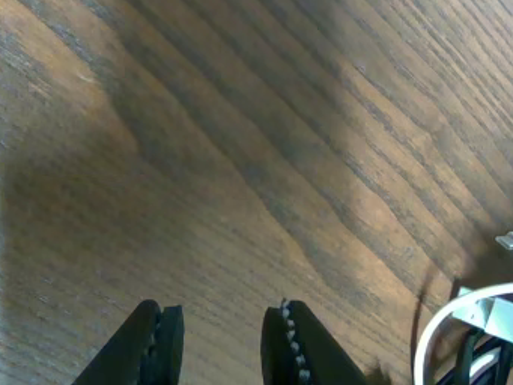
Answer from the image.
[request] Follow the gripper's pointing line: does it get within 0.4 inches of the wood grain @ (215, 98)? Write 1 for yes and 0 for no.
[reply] 0
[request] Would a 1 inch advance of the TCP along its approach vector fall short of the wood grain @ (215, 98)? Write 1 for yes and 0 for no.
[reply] 1
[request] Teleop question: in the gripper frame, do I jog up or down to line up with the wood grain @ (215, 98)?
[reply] up
